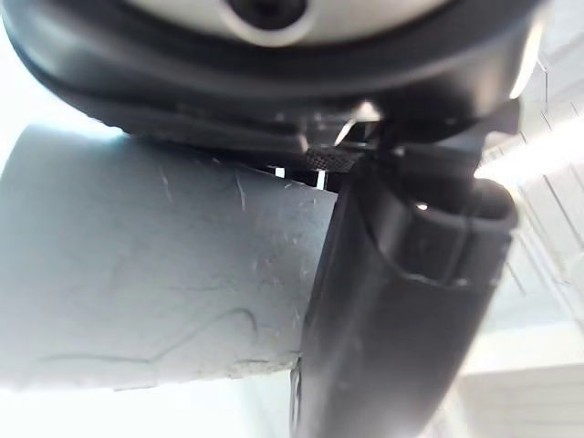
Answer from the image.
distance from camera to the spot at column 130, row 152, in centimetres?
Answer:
6.7 centimetres.
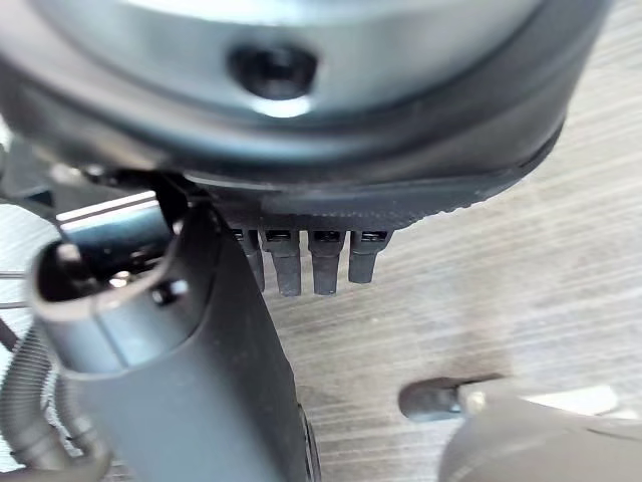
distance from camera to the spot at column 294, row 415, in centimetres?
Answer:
8.0 centimetres.
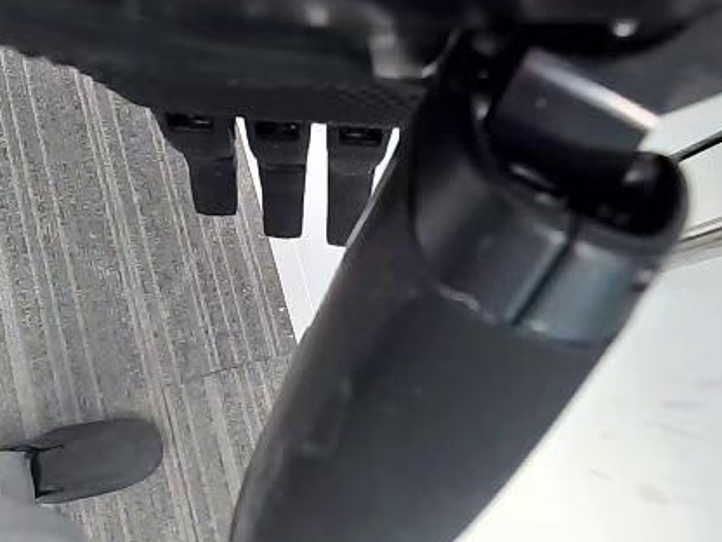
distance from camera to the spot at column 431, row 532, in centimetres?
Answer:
7.8 centimetres.
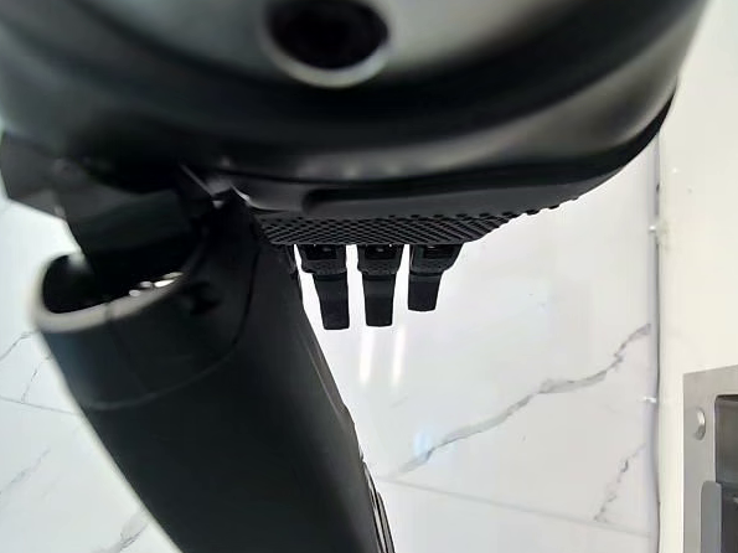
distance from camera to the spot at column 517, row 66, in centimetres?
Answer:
4.9 centimetres.
